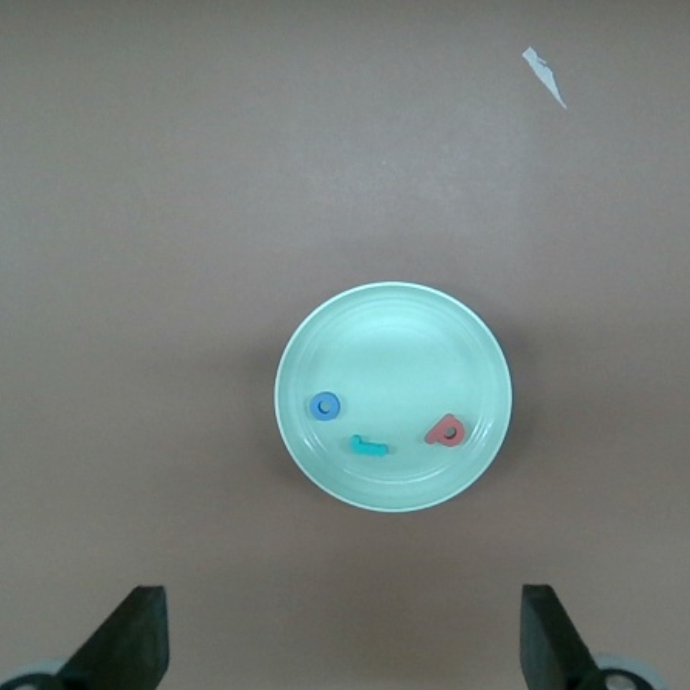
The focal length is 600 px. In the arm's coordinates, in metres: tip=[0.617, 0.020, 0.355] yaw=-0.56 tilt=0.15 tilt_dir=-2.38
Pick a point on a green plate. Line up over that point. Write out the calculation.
Green plate: at (404, 358)
Spot straight below the gripper: (386, 349)
Gap right in the image ≈ 0.016 m
Gap up in the image ≈ -0.008 m
Image right, in the arm's axes = (cos(yaw), sin(yaw)) = (cos(-0.56), sin(-0.56)) = (0.847, -0.531)
Image up, in the arm's axes = (-sin(yaw), cos(yaw)) = (0.531, 0.847)
Move = gap right × image right + gap up × image up = 0.016 × (0.847, -0.531) + (-0.008) × (0.531, 0.847) = (0.009, -0.015) m
Goal = tip + move = (0.617, 0.020) + (0.009, -0.015) = (0.626, 0.005) m
Distance to move = √(0.009² + (-0.015)²) = 0.017 m
Lined up to begin with (within 0.02 m)? 0.017 < 0.02, so yes
